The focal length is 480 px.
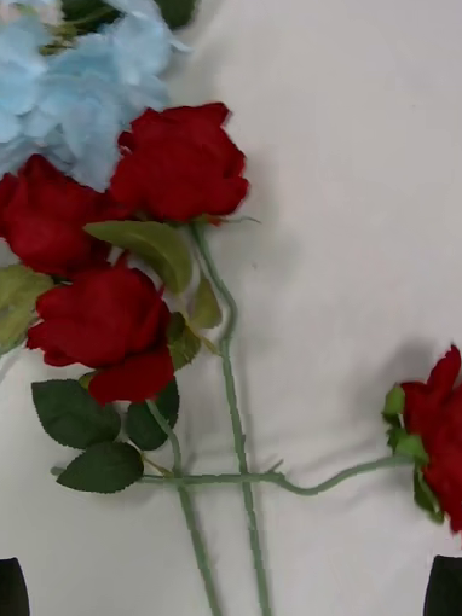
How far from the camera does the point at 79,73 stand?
27.0 centimetres

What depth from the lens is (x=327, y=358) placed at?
0.293 meters

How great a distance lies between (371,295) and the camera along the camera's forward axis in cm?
28.9

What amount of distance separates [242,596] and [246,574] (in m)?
0.015

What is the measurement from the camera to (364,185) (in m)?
0.295

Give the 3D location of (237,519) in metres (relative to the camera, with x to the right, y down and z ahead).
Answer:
(0.004, 0.137, 0.299)

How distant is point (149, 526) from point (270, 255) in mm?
199

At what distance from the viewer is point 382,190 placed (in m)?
0.292

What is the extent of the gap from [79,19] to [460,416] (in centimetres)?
30.5

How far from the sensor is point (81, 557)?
32.4 cm

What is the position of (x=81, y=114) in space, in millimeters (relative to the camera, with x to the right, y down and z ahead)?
(-86, -111, 276)

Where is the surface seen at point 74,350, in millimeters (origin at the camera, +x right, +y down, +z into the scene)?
(-90, 25, 269)

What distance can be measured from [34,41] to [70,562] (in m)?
0.333

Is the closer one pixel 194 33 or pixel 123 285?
pixel 123 285

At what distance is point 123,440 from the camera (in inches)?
12.59

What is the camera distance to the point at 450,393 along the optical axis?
0.252m

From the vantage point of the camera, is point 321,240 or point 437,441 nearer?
point 437,441

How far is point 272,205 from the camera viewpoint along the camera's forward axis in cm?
30.8

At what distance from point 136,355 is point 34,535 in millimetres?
173

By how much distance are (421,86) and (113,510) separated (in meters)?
0.336
